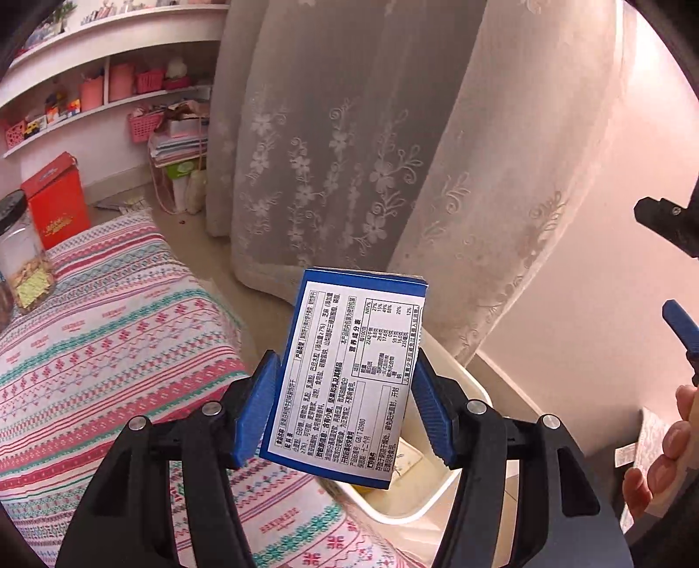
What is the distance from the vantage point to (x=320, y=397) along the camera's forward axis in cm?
10.5

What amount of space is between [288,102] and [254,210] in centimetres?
22.1

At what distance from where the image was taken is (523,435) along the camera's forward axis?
6.0 cm

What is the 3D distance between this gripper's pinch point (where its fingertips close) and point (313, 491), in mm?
170

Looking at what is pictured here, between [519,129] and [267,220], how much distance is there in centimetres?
45.7

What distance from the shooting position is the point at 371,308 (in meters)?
0.12

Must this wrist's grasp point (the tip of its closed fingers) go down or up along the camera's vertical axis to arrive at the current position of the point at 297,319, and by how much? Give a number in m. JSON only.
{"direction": "up", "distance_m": 0.021}

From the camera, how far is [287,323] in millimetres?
624

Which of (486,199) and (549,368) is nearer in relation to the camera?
(486,199)

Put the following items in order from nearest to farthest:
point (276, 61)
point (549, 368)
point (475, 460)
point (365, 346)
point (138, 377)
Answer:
point (475, 460), point (365, 346), point (138, 377), point (276, 61), point (549, 368)

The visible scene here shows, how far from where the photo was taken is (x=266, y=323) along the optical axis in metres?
0.61

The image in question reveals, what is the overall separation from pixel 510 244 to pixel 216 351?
0.34m

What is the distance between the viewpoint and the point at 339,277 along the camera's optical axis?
0.12 metres

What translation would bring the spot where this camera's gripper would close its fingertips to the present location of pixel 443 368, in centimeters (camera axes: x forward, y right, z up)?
(21.3, 13.7, -7.5)

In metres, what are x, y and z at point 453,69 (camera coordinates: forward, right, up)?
(0.173, 0.102, 0.205)

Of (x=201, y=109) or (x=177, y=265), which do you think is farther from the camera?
(x=201, y=109)

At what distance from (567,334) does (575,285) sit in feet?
0.35

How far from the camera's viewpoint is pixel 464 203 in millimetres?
230

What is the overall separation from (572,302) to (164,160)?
3.684 feet

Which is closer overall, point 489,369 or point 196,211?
point 489,369

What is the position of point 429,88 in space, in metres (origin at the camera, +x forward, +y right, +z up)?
(0.201, 0.084, 0.198)

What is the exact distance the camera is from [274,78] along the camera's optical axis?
0.33 m

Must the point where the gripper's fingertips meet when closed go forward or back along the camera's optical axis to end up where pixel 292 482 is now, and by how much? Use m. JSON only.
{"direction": "forward", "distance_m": 0.067}

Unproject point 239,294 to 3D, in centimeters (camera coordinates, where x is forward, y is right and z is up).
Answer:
(64.7, -26.7, -1.4)

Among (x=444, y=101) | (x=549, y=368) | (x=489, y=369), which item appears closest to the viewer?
(x=444, y=101)

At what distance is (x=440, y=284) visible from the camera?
31.3 cm
